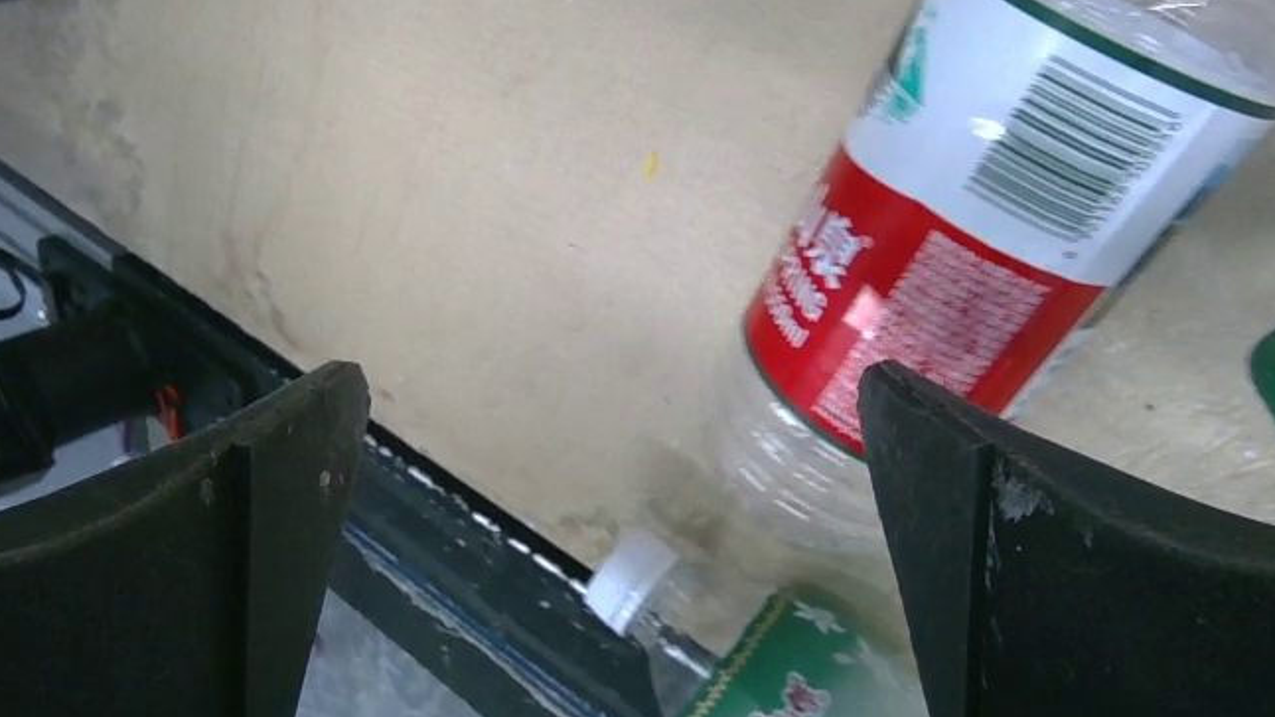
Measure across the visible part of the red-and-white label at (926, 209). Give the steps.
Physical span ≈ 5.4 cm
Endpoints: (833, 156), (1093, 305)
Span in pixels = √((1093 − 833)² + (305 − 156)²) = 300 px
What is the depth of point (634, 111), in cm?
25.3
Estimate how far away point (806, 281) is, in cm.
17.4
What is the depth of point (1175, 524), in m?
0.078
